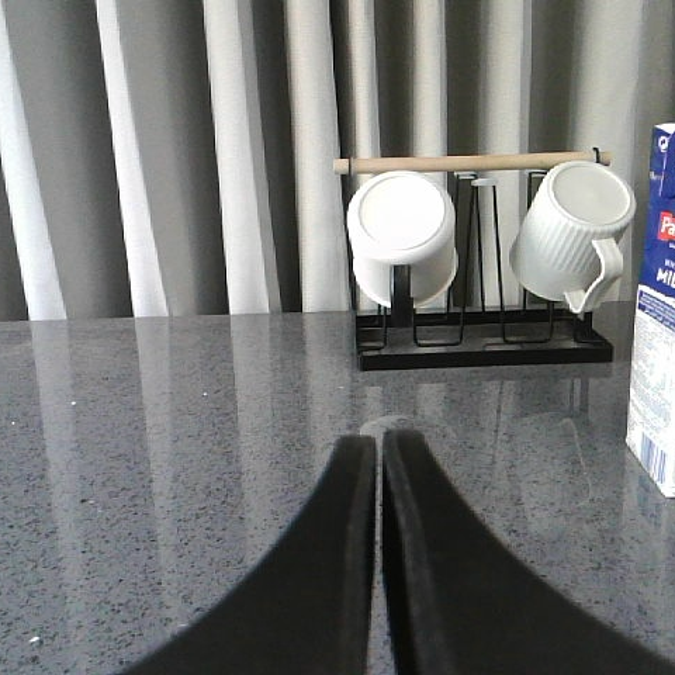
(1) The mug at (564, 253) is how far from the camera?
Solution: 548 mm.
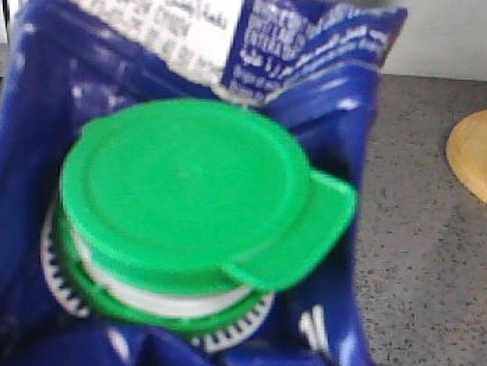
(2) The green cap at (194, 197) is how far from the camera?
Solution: 73 mm.
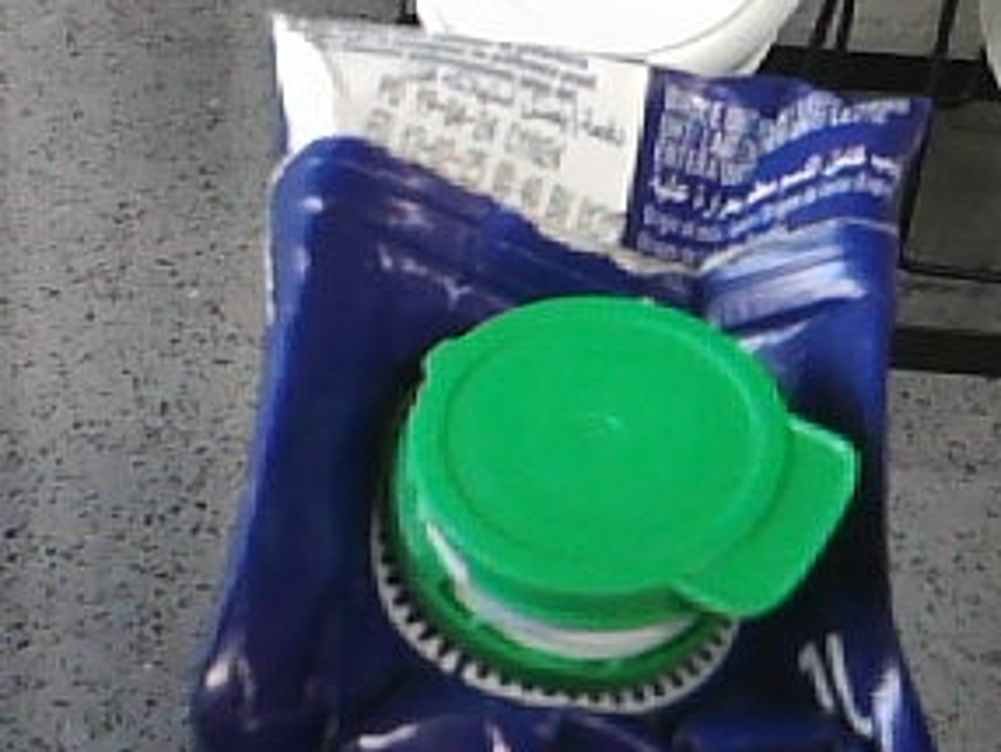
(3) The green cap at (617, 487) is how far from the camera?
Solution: 130 mm.
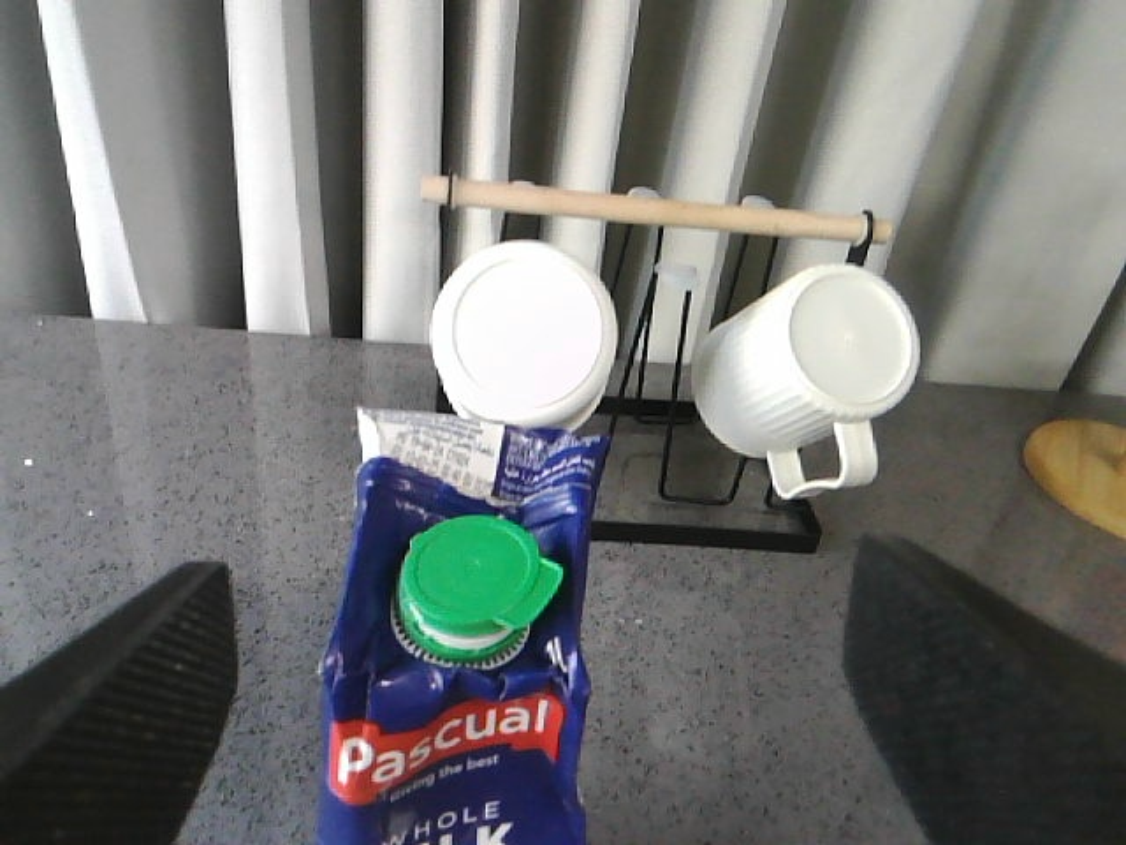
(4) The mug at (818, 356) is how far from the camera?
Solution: 395 mm.
